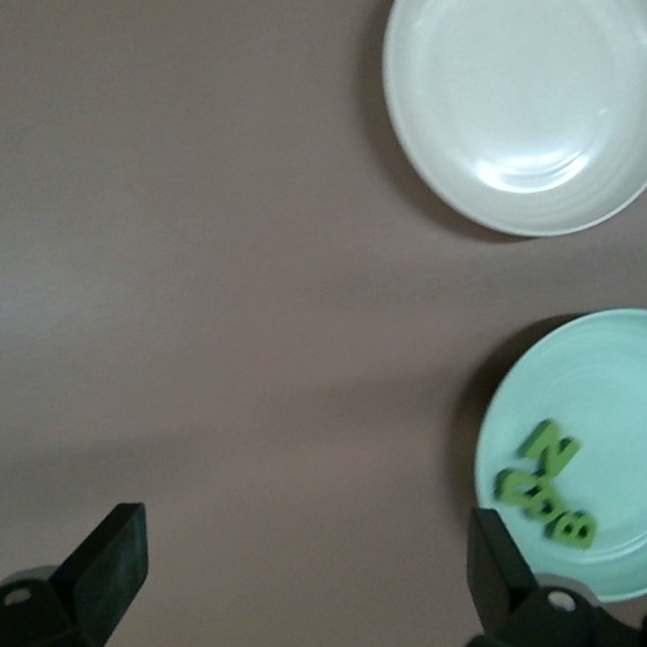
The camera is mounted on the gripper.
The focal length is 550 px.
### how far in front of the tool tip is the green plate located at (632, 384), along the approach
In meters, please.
Around 0.222 meters

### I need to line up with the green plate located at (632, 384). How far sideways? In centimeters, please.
21.4 centimeters right

